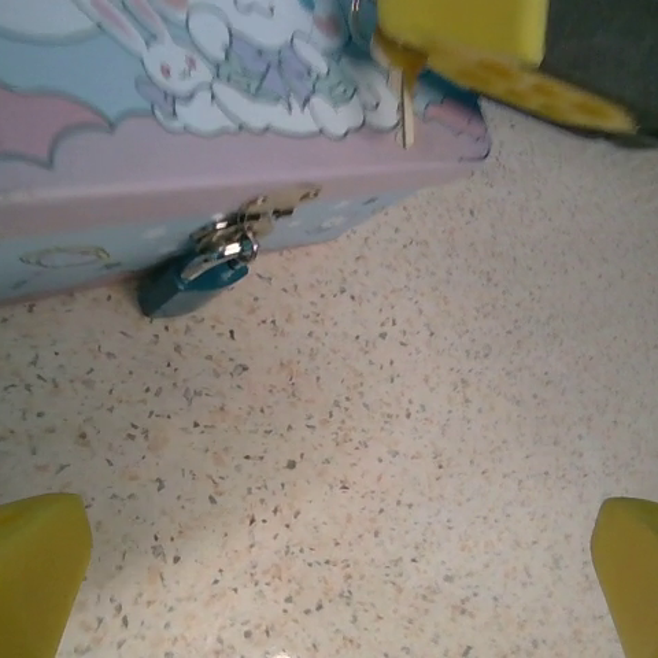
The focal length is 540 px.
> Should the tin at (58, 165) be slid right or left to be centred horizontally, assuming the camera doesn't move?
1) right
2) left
1)
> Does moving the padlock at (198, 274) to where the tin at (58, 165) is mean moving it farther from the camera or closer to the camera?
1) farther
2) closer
2)
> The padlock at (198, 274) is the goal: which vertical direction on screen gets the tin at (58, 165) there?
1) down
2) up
1)
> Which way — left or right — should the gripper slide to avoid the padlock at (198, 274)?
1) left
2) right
2)
